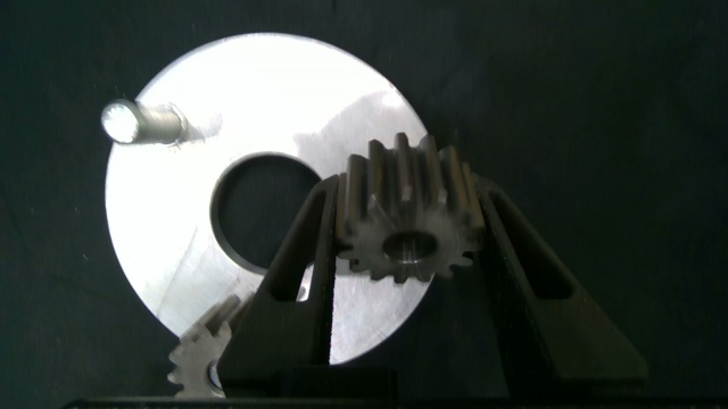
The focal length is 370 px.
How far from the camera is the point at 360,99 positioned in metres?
0.14

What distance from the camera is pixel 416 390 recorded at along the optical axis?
0.16 meters

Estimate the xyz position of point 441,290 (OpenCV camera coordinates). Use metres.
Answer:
(0.031, 0.036, 0.156)

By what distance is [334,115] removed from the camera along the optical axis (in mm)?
141

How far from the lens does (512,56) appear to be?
0.453ft

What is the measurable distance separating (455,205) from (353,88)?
0.229 ft

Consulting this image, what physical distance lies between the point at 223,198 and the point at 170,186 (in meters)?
0.02

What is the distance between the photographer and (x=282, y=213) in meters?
0.15

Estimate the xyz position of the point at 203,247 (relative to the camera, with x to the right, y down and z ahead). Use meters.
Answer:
(-0.069, 0.017, 0.152)

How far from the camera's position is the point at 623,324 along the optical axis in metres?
0.15

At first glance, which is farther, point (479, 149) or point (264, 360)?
point (479, 149)

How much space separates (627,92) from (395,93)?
88 millimetres

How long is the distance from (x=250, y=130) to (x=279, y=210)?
1.34 inches

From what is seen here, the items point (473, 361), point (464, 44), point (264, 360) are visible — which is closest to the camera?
point (264, 360)

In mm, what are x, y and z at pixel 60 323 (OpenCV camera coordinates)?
(-140, 54, 166)

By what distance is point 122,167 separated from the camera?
14.7 centimetres

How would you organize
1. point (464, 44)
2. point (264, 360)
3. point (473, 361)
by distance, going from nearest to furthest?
point (264, 360), point (464, 44), point (473, 361)

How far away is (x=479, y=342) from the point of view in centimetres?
15.9

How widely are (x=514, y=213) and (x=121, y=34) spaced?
0.16 metres

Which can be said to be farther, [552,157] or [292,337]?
[552,157]

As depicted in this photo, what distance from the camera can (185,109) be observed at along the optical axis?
0.466 ft

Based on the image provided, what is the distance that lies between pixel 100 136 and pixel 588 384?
7.14 inches

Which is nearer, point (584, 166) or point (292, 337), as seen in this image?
point (292, 337)
